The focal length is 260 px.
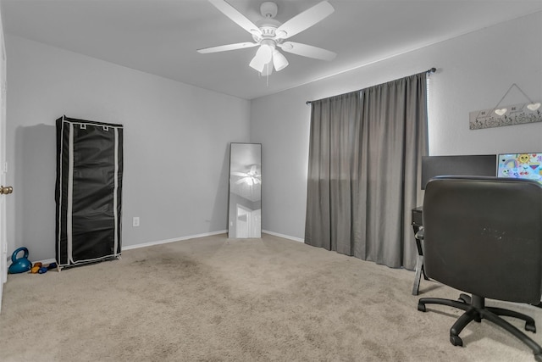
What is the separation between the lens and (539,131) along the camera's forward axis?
2152 mm

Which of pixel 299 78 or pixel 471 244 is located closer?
pixel 471 244

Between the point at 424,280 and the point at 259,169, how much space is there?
9.30 feet

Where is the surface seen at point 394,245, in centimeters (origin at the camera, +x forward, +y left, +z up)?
(290, -135, -71)

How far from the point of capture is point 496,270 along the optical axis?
1.45 metres

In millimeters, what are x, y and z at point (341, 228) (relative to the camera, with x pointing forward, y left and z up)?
(3455, -922, -618)

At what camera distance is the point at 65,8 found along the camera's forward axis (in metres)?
2.22

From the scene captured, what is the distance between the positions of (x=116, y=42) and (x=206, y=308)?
2764 mm

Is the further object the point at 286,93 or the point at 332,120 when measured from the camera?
the point at 286,93

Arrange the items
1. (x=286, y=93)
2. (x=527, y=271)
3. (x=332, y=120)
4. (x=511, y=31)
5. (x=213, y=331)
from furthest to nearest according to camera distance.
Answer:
(x=286, y=93) → (x=332, y=120) → (x=511, y=31) → (x=213, y=331) → (x=527, y=271)

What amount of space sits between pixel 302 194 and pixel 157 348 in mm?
2848

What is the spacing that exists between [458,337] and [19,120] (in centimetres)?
417

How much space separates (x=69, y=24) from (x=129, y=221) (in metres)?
2.24

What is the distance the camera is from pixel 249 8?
215 cm

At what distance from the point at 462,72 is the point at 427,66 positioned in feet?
1.13

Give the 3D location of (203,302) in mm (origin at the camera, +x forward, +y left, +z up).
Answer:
(2088, 530, -954)

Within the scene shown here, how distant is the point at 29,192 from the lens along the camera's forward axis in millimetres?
2787

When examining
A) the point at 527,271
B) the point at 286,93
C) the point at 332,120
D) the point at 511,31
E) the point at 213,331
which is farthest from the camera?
the point at 286,93

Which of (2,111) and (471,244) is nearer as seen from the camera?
(471,244)

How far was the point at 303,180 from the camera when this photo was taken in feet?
13.2

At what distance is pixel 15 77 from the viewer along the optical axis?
2.70 m

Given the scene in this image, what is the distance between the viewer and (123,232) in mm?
3438

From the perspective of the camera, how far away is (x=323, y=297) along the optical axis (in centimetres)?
217
